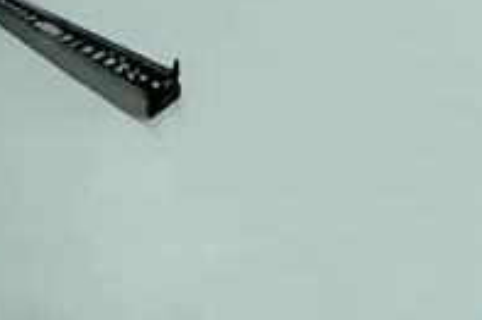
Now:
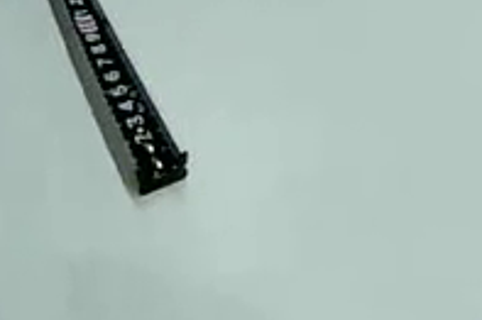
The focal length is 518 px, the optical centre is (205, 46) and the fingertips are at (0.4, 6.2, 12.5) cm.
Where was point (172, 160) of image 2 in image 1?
[166, 78]
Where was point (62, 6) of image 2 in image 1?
[20, 25]
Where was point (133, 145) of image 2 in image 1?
[131, 81]
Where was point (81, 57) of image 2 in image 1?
[54, 50]
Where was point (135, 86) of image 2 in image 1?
[110, 47]
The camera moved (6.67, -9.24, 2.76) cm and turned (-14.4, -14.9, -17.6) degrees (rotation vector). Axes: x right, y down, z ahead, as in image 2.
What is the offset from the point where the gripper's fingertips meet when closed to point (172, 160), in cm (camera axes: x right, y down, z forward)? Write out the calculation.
Same point in image 1: (166, 78)
Lens distortion: small
Without the rotation = (166, 78) rotated by (14.4, 14.9, 17.6) degrees = (313, -45)
Shift in y = -45 − 160 = -205 px
Pixels from centre = -45 − 46 = -91 px
Depth = (focal length × move down − pixels from centre × move ahead) / shift = (518 × (-9.24) − (-91) × 2.76) / (-205) = (-4786.32 − (-251.16)) / (-205) = -4535.16 / (-205) = 22.1 cm
Right of the camera = (x − centre x) × depth / focal length = (172 − 205) × 22.1 / 518 = -1.4 cm
Down from the camera = (y − centre y) × depth / focal length = (160 − 46) × 22.1 / 518 = 4.9 cm
Offset = (right, down, depth) − fingertips = (-1.4, 4.9, 22.1) − (0.4, 6.2, 12.5) = (-1.8, -1.3, 9.6) cm
Between the fingers? no
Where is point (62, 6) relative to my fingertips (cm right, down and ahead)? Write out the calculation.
Same point in image 1: (20, 25)
Lens distortion: small
Without the rotation = (20, 25) rotated by (14.4, 14.9, 17.6) degrees = (190, -139)
Shift in y = -139 − 6 = -145 px
Pixels from centre = -139 − 46 = -185 px
Depth = (focal length × move down − pixels from centre × move ahead) / shift = (518 × (-9.24) − (-185) × 2.76) / (-145) = (-4786.32 − (-510.6)) / (-145) = -4275.72 / (-145) = 29.5 cm
Right of the camera ≈ -8.4 cm
Down from the camera ≈ -2.4 cm
Offset = (right, down, depth) − fingertips = (-8.4, -2.4, 29.5) − (0.4, 6.2, 12.5) = (-8.8, -8.6, 17.0) cm
Between the fingers? no
